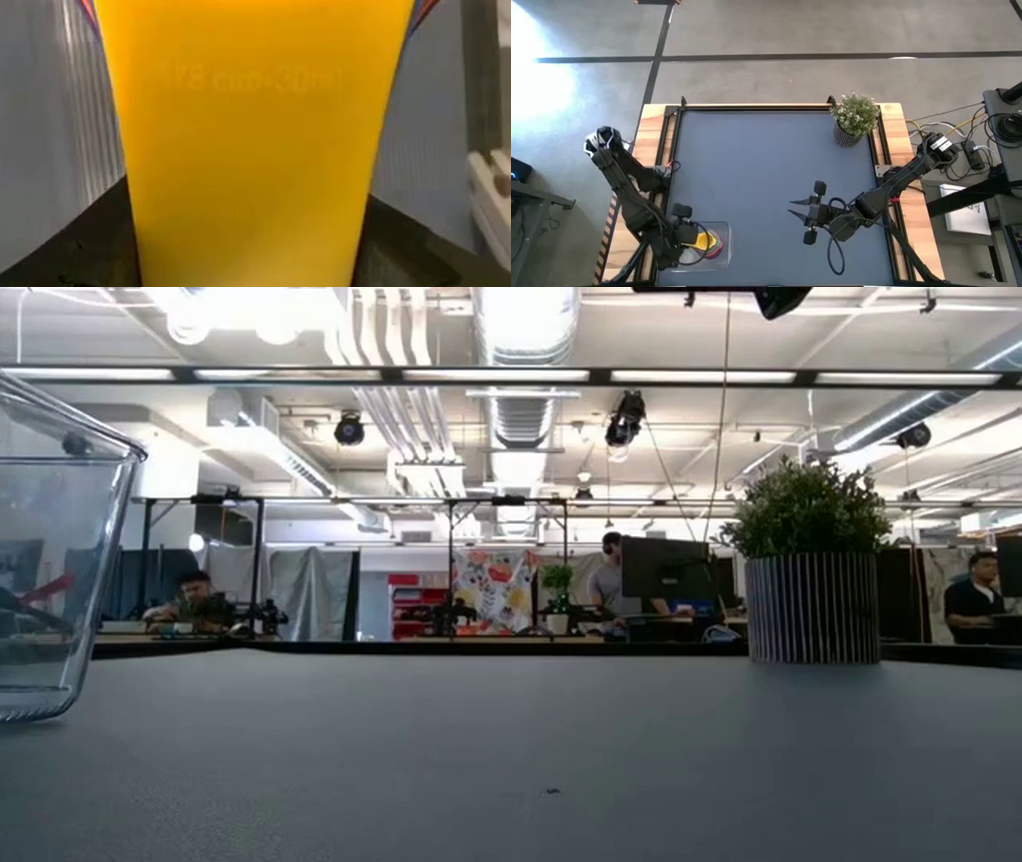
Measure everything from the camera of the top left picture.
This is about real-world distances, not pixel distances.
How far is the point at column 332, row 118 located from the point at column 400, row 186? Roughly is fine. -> ~8 inches
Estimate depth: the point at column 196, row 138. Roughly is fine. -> Somewhere near 3 inches.
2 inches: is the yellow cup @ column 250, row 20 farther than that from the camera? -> Yes.
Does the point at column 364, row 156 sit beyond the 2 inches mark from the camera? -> Yes.
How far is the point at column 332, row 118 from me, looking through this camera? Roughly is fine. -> It's roughly 3 inches from the lens.
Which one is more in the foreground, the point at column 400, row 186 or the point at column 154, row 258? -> The point at column 154, row 258, I think.
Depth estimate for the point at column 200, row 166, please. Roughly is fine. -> Somewhere near 3 inches.
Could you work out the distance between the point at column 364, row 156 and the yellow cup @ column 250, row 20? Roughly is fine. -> roughly 1 inch
